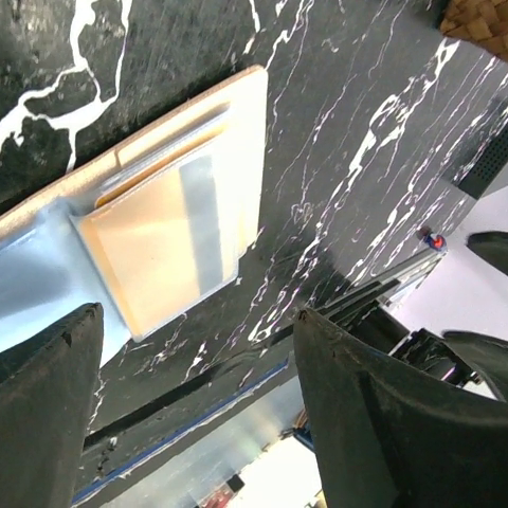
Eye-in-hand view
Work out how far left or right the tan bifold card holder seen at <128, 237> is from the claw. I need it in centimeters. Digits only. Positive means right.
-2.2
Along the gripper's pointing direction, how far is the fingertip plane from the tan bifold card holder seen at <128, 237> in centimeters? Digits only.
1.7
